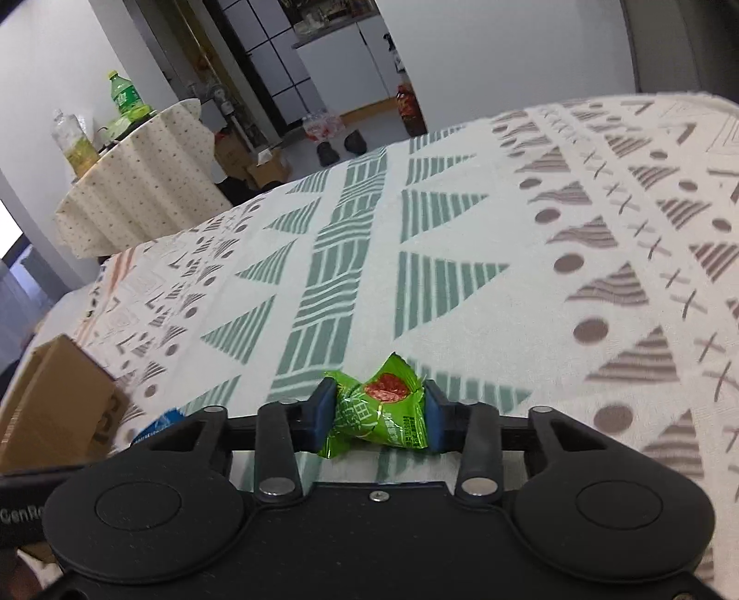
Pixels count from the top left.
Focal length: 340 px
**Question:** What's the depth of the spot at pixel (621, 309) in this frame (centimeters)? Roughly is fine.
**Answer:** 14 cm

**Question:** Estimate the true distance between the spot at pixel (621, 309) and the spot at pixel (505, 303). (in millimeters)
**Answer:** 64 mm

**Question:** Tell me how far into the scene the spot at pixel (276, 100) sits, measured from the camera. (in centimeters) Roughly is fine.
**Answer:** 273 cm

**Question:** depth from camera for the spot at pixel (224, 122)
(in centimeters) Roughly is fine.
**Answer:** 250 cm

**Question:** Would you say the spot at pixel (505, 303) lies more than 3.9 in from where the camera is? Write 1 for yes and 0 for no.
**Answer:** 1

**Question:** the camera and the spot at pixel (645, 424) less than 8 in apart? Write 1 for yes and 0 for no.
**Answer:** 1

